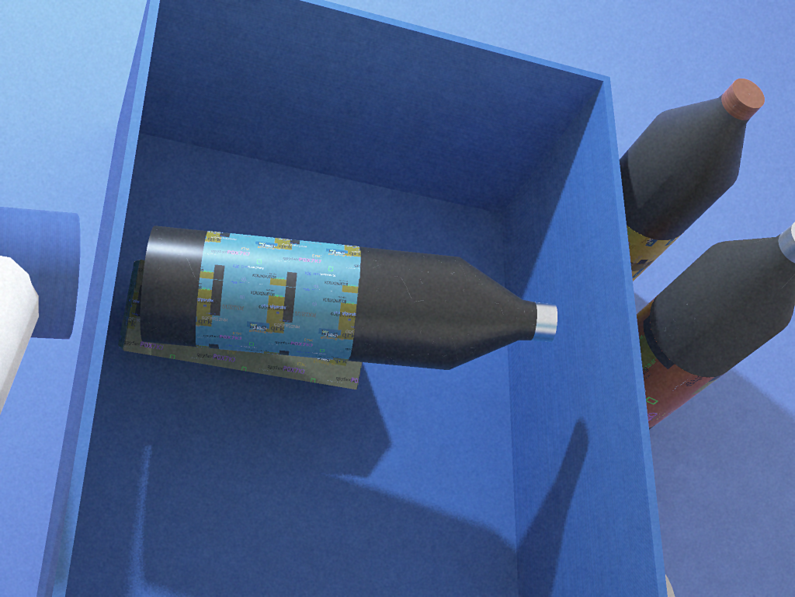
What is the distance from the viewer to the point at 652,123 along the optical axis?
38.79 inches

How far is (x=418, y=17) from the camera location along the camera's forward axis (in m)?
1.29

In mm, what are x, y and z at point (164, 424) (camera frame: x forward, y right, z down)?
(946, -192, 104)

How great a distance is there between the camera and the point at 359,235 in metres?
1.11

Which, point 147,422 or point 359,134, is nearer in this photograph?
point 147,422

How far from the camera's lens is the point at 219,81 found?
1.01 metres

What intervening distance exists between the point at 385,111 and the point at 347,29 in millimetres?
110

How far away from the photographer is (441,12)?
4.281 feet

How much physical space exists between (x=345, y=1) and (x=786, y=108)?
57.9cm

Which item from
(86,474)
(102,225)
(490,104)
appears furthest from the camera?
(490,104)

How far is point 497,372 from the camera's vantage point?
3.566 ft

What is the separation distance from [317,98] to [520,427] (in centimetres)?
34.9

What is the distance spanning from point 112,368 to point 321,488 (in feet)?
0.66

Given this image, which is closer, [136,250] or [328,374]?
[328,374]

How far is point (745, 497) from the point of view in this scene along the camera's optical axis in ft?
3.68

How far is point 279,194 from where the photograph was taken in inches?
43.29

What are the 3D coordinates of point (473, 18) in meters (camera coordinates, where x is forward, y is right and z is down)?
(1.319, 0.088, -0.322)
